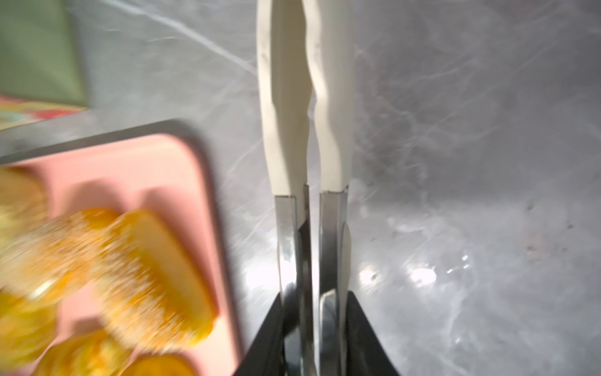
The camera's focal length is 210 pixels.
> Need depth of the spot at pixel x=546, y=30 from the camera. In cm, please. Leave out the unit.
11
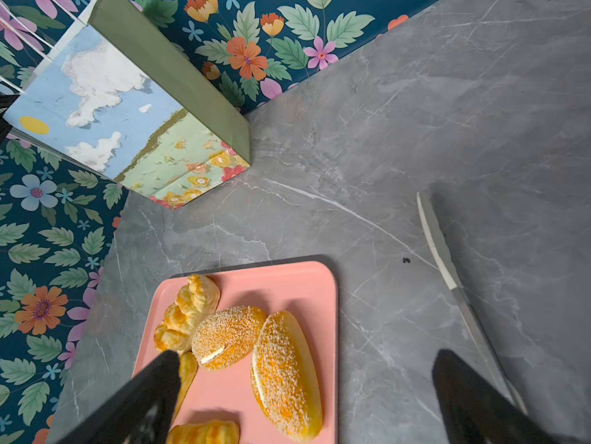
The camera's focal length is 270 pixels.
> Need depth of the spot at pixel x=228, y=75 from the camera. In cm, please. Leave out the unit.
52
